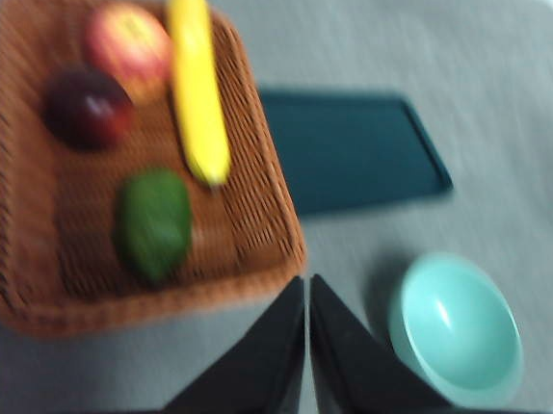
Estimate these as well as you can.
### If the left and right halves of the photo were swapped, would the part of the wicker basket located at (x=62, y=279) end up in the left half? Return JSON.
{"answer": "no"}

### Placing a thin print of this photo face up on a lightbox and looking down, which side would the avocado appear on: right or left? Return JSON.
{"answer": "left"}

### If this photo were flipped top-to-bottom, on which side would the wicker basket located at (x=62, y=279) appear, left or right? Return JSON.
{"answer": "left"}

